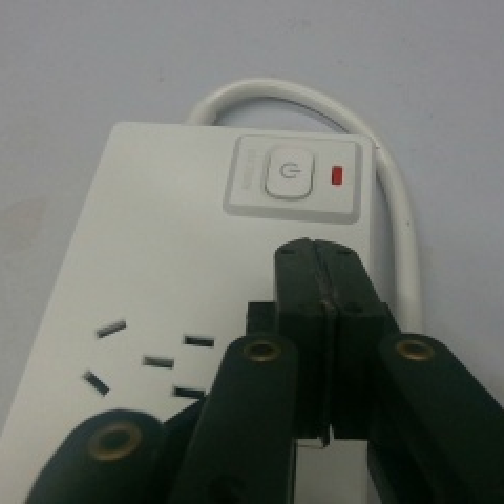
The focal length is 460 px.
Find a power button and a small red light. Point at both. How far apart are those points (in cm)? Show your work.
Power button: at (290, 162), depth ~ 13.3 cm
Small red light: at (337, 169), depth ~ 13.1 cm
Gap in the image plane ~ 1.3 cm
Depth gap = 13.3 - 13.1 = 0.2 cm
Straight-line distance = sqrt(gap in the image plane**2 + depth gap**2) = sqrt(1.3**2 + 0.2**2) = 1.3 cm
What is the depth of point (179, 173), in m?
0.14
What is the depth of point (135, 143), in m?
0.14
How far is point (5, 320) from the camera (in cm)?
14.5
